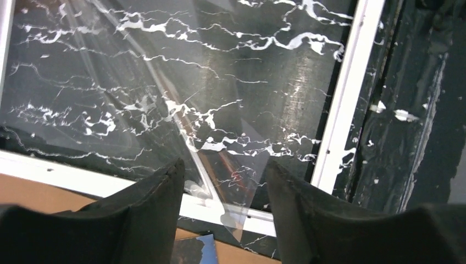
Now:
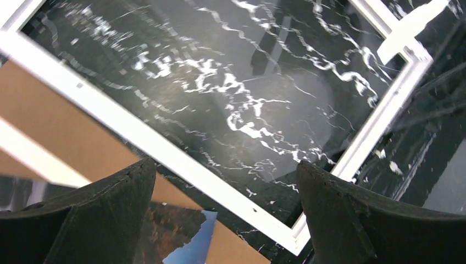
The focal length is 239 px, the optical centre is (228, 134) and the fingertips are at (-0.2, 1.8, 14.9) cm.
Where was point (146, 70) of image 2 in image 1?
[97, 131]
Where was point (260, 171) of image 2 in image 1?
[240, 180]
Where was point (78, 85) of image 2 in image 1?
[48, 170]
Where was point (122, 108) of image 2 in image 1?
[92, 172]
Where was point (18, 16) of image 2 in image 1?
out of view
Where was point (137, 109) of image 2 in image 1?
[104, 168]
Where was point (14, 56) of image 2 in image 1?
out of view
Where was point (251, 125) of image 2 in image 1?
[211, 139]
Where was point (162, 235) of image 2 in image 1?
out of view
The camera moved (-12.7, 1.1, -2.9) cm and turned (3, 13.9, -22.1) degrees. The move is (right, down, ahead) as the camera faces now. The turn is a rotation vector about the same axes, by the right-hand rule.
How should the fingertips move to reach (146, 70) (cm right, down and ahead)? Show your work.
In image 1: (97, 131)
Lens distortion: small
Without the rotation = (97, 131) rotated by (-3, -13.9, 22.1) degrees = (22, 74)
Parallax in x = 22 − 146 = -124 px
Pixels from centre = 22 − 228 = -206 px
Depth = (focal length × move right − pixels from centre × move ahead) ÷ parallax = (239 × (-12.7) − (-206) × (-2.9)) ÷ (-124) = (-3035.3 − 597.4) ÷ (-124) = -3632.7 ÷ (-124) = 29.3 cm
Right of the camera = (x − centre x) × depth ÷ focal length = (146 − 228) × 29.3 ÷ 239 = -10.1 cm
Down from the camera = (y − centre y) × depth ÷ focal length = (70 − 134) × 29.3 ÷ 239 = -7.8 cm
Offset = (right, down, depth) − fingertips = (-10.1, -7.8, 29.3) − (-0.2, 1.8, 14.9) = (-9.9, -9.6, 14.4) cm
Between the fingers? no
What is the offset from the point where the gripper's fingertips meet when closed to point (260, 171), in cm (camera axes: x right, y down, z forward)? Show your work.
In image 1: (240, 180)
Lens distortion: small
Without the rotation = (240, 180) rotated by (-3, -13.9, 22.1) degrees = (161, 184)
Parallax in x = 161 − 260 = -99 px
Pixels from centre = 161 − 228 = -67 px
Depth = (focal length × move right − pixels from centre × move ahead) ÷ parallax = (239 × (-12.7) − (-67) × (-2.9)) ÷ (-99) = (-3035.3 − 194.3) ÷ (-99) = -3229.6 ÷ (-99) = 32.6 cm
Right of the camera = (x − centre x) × depth ÷ focal length = (260 − 228) × 32.6 ÷ 239 = 4.4 cm
Down from the camera = (y − centre y) × depth ÷ focal length = (171 − 134) × 32.6 ÷ 239 = 5.0 cm
Offset = (right, down, depth) − fingertips = (4.4, 5.0, 32.6) − (-0.2, 1.8, 14.9) = (4.6, 3.2, 17.7) cm
Between the fingers? no
